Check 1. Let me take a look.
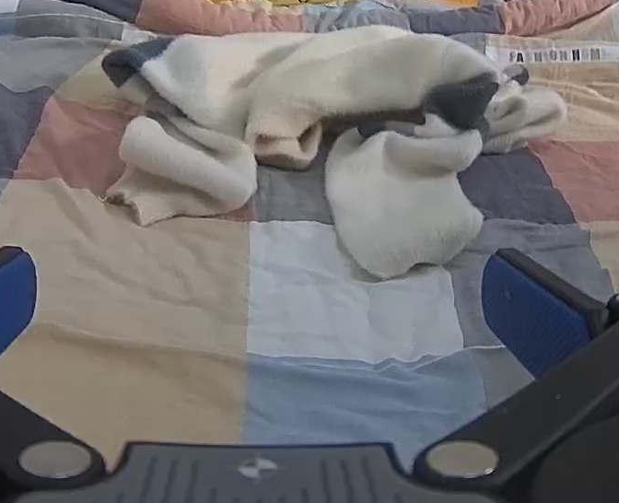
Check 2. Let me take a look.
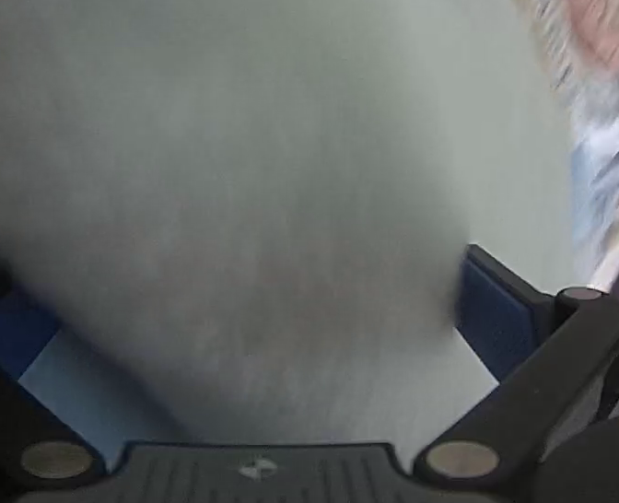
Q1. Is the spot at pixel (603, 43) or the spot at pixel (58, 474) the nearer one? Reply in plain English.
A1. Pretty sure it's the spot at pixel (58, 474).

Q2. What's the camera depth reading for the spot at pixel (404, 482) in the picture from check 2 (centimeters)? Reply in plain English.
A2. The camera is 6.3 cm from the spot at pixel (404, 482) in the picture from check 2.

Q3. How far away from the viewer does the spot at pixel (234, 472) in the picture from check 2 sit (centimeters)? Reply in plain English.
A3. That's 6.3 cm.

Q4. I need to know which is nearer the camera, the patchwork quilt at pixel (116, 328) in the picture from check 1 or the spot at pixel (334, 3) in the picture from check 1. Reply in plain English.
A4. The patchwork quilt at pixel (116, 328) in the picture from check 1 is nearer the lens.

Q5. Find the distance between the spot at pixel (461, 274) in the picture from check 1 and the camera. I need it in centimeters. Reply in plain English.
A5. 59.9 cm from the camera.

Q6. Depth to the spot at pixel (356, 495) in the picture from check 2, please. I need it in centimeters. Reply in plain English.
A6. 6.1 cm, roughly.

